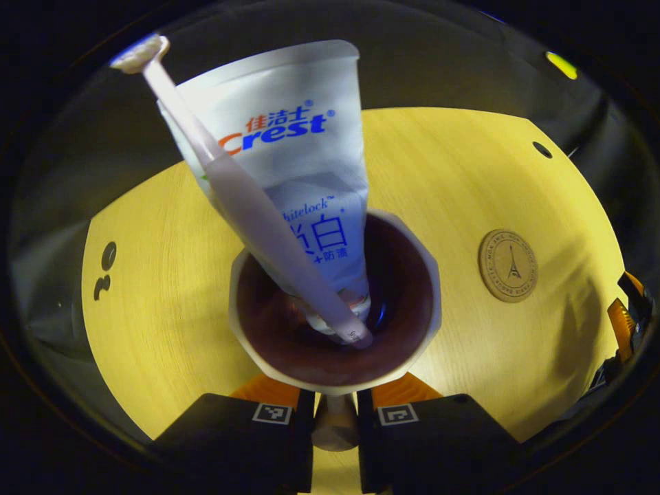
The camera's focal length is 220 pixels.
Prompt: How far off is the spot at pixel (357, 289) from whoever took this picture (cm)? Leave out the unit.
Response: 8.0

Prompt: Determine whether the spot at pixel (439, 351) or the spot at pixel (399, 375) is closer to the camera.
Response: spot at pixel (399, 375)

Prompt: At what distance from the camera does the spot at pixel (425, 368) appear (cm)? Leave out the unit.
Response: 15.8

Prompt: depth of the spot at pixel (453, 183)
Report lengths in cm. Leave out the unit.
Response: 22.7

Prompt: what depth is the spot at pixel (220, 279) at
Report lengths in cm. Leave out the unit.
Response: 20.0

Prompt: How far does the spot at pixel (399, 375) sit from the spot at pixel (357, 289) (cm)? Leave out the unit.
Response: 3.9

